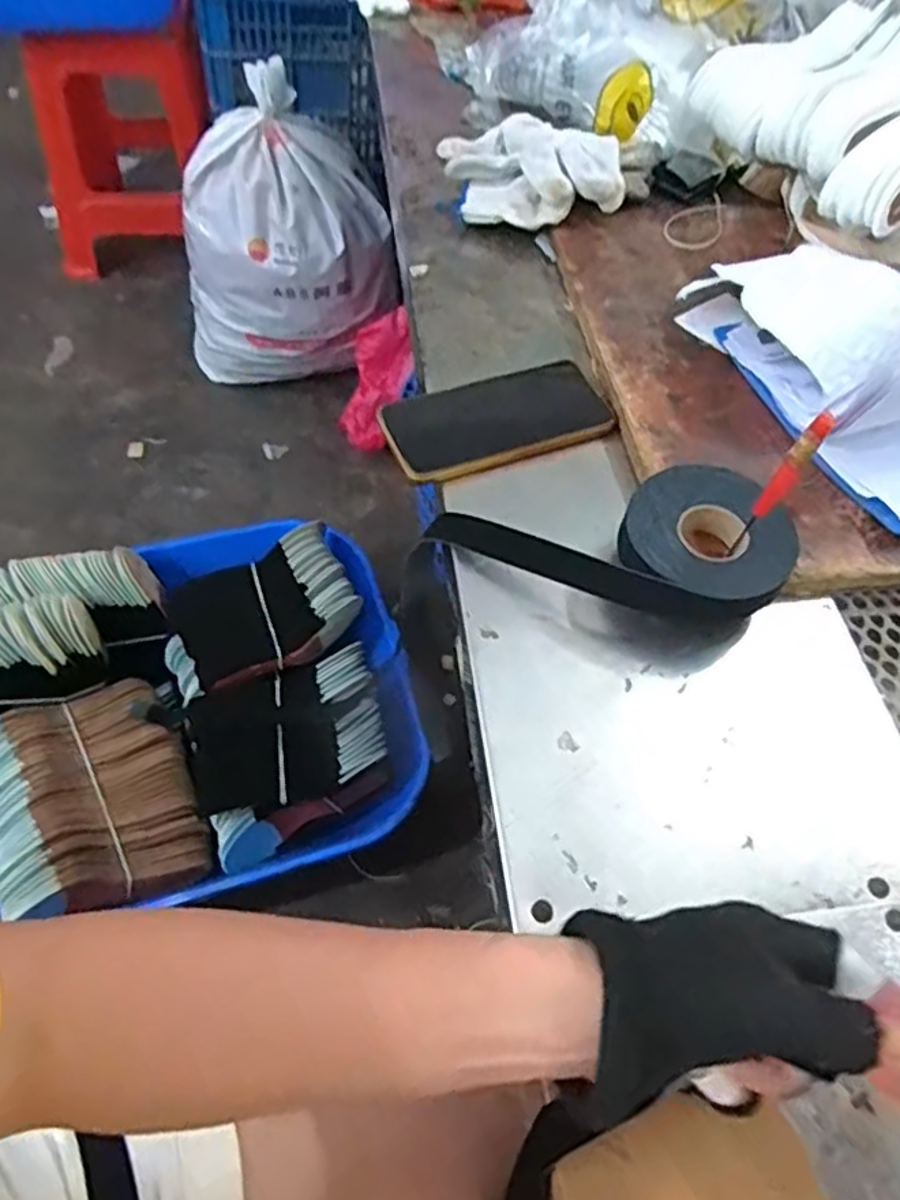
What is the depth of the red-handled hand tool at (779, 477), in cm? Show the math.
Edge pixels: (831, 411), (730, 556)
Real span across the line of sight ≈ 9.8 cm
Apparent span = √((831 − 730)² + (556 − 411)²) = 177 px
Focal length ≈ 780 px
Depth = focal length × real span / apparent span = 780 × 9.8 / 177 = 43.2 cm
